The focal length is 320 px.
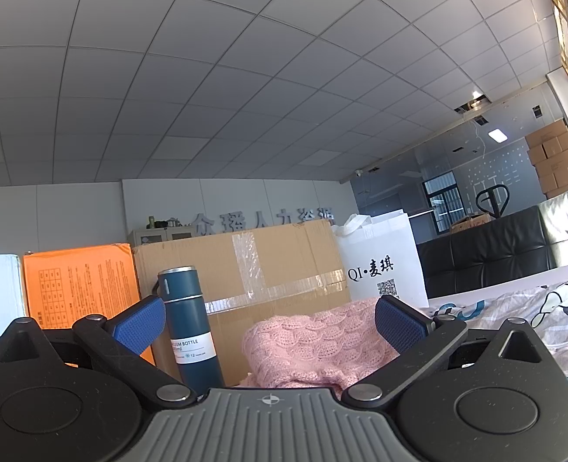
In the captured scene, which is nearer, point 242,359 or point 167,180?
point 242,359

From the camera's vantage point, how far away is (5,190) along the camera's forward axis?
282.2cm

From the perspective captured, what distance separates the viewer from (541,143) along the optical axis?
2.638 metres

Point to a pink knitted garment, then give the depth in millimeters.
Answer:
(314, 344), 319 millimeters

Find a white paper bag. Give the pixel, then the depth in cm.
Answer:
(384, 270), 74.4 cm

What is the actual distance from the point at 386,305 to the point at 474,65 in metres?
3.915

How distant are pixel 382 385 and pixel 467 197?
6.562 m

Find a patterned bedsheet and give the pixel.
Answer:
(563, 322)

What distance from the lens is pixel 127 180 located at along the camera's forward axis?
3817mm

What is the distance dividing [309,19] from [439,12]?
1.140 m

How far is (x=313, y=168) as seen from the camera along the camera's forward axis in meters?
5.204

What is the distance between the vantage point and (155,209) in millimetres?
3956

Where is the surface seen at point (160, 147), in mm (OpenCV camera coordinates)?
(-1358, -918, 3319)

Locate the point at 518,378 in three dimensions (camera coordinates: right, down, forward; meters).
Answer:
(0.052, 0.033, 0.053)

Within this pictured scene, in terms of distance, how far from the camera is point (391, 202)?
6.255m

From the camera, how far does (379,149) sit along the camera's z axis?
16.614 ft

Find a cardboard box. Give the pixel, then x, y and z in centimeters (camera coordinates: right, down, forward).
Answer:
(270,274), at (-2.4, 8.1, 59.9)

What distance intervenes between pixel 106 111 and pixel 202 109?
35.66 inches

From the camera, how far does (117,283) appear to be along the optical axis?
466mm

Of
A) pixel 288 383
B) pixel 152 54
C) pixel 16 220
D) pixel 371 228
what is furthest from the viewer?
pixel 16 220

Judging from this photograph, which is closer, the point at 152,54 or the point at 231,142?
the point at 152,54

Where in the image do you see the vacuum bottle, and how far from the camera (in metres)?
(190,322), 0.442 metres
